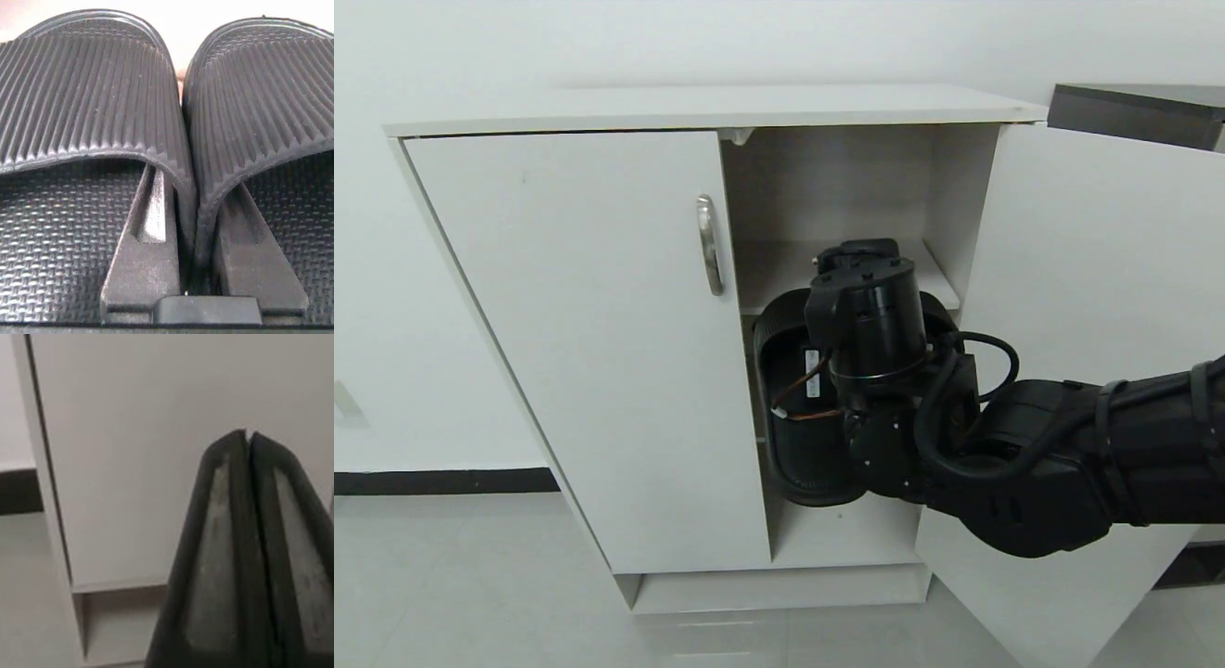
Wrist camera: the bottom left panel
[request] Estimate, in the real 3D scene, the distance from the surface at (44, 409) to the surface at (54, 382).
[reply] 2.6 cm
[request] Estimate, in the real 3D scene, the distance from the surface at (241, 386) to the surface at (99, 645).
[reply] 35.5 cm
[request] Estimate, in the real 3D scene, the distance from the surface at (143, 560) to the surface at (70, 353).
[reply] 22.8 cm
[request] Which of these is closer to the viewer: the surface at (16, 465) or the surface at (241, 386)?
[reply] the surface at (241, 386)
